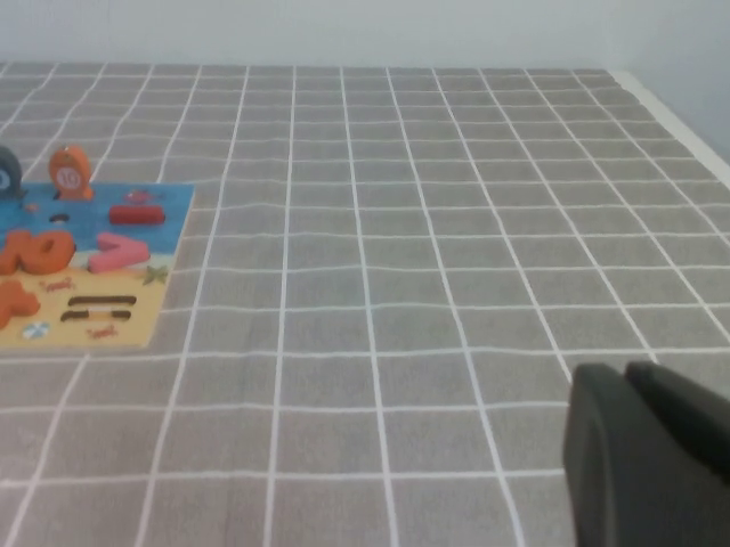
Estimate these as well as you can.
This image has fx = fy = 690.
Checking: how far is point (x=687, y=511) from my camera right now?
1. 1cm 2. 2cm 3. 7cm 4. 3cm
3
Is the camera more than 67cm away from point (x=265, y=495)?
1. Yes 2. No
2
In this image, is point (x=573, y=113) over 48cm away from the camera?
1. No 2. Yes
2
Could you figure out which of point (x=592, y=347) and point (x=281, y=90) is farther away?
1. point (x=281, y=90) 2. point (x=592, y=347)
1
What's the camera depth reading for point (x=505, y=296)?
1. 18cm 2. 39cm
2
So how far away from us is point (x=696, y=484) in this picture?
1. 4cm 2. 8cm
2
